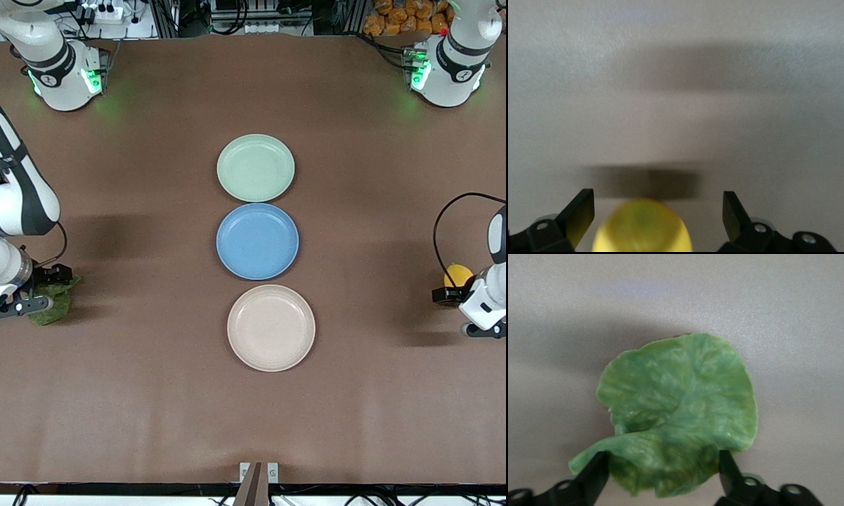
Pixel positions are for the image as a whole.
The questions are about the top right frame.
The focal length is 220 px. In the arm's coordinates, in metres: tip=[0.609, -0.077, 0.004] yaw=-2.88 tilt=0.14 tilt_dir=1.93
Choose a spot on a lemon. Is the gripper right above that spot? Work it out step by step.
Lemon: at (641, 230)
Where the gripper would land: (659, 201)
Offset right in the image ~ -0.009 m
Offset up in the image ~ 0.005 m, ignoring height (the point only appears below the landing spot because of the viewpoint)
Image right, in the arm's axes = (cos(yaw), sin(yaw)) = (cos(-2.88), sin(-2.88)) = (-0.966, -0.259)
Image up, in the arm's axes = (-sin(yaw), cos(yaw)) = (0.259, -0.966)
Move = offset right * image right + offset up * image up = -0.009 * (-0.966, -0.259) + 0.005 * (0.259, -0.966) = (0.010, -0.002) m
New position = tip + move = (0.609, -0.077) + (0.010, -0.002) = (0.619, -0.079) m
Length of the move = sqrt(0.010**2 + (-0.002)**2) = 0.010 m
Lined up (within 0.02 m)? 0.010 < 0.02, so yes
